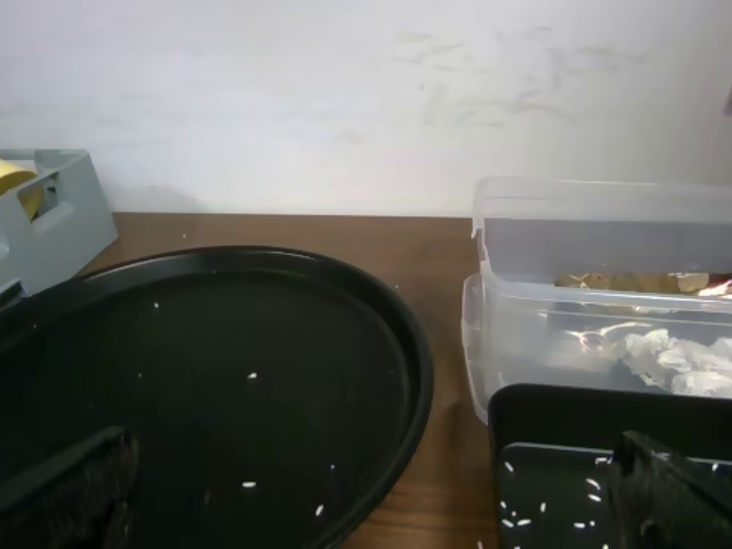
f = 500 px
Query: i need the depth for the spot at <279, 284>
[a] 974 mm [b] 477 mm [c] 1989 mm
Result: b
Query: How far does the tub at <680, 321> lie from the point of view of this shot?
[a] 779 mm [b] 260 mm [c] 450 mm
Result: b
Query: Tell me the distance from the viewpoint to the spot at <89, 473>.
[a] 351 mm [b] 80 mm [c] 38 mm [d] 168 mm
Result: b
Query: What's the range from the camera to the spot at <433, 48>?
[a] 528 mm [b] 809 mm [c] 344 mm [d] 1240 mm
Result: a
